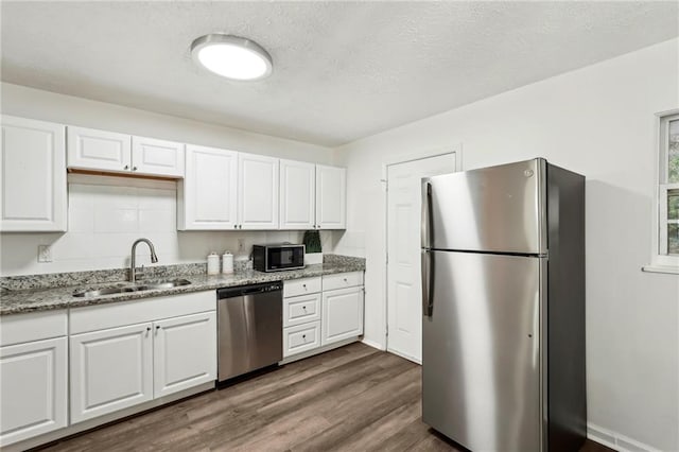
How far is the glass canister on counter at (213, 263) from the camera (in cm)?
309.2
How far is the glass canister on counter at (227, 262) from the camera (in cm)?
317.2
